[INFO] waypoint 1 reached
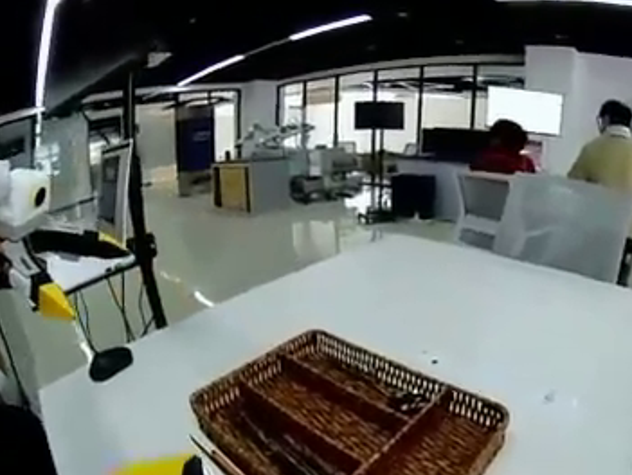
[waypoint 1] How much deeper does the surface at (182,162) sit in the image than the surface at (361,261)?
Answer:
5.72 meters.
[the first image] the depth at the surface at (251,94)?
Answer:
7.10 meters.
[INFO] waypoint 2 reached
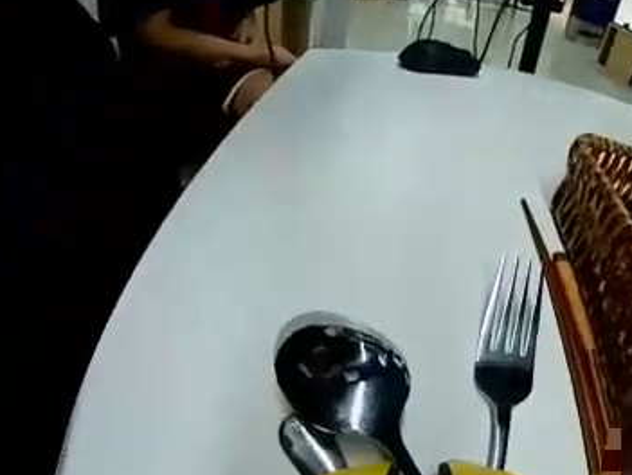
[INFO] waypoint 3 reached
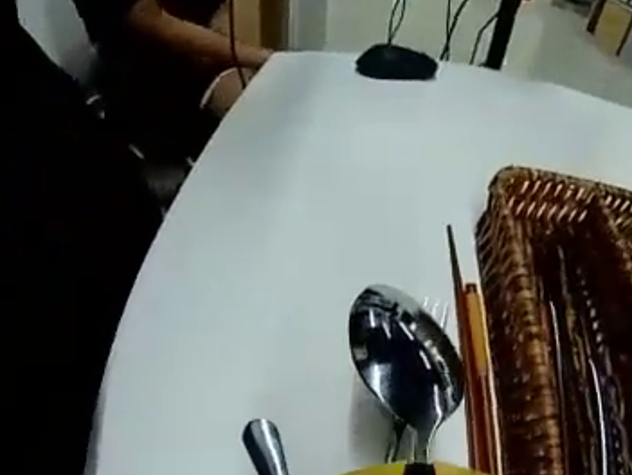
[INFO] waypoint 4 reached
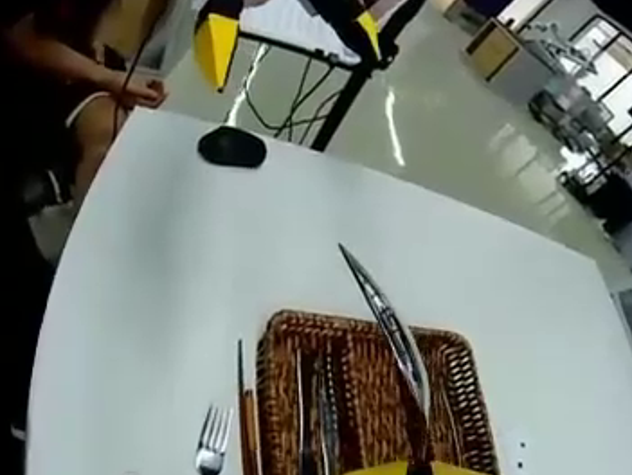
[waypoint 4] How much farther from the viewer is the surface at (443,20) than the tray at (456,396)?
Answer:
5.48 meters.
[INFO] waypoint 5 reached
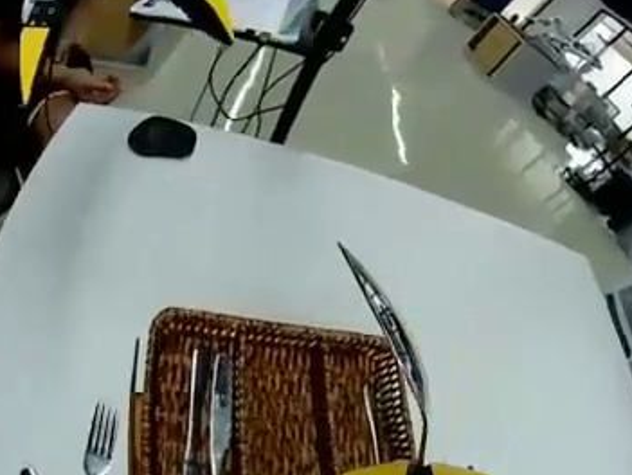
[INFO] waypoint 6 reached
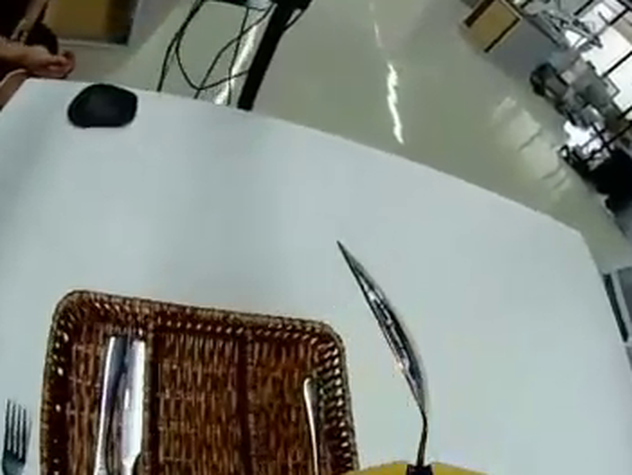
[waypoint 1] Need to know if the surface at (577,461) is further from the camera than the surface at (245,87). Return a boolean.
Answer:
False
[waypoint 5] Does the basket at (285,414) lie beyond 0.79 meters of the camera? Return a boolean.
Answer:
False
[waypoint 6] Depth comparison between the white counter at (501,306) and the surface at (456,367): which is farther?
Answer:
The white counter at (501,306).
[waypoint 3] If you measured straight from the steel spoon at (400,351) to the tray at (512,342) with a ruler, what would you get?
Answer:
0.09 meters.
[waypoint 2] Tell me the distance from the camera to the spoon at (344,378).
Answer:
0.12 meters.
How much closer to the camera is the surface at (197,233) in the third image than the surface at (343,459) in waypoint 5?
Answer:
0.05 meters.
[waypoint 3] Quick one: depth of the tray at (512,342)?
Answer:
0.17 meters.
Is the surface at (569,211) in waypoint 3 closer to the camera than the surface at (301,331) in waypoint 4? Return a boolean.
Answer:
True
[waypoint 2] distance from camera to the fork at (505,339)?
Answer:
0.15 meters.
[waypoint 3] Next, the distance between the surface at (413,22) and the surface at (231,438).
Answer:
4.06 meters.
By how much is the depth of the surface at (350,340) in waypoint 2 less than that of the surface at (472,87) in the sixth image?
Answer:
3.34 meters.
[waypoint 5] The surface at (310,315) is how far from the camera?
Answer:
0.44 meters.
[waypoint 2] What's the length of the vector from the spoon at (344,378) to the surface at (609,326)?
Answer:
0.12 meters.
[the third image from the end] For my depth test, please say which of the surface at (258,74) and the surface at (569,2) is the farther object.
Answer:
The surface at (569,2).
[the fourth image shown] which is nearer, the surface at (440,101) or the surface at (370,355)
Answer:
The surface at (370,355).
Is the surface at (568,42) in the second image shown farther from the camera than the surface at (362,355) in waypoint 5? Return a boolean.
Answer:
True
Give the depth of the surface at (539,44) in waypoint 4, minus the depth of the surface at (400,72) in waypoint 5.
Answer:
0.92 meters.
